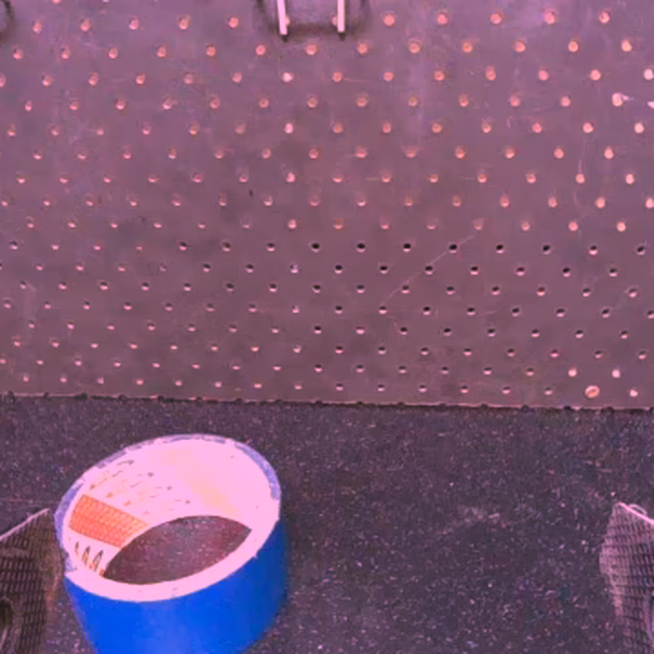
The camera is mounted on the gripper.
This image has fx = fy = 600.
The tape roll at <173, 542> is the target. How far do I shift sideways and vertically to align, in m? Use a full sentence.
The sideways and vertical offset from the gripper's axis to the tape roll at <173, 542> is 0.080m left and 0.153m down.
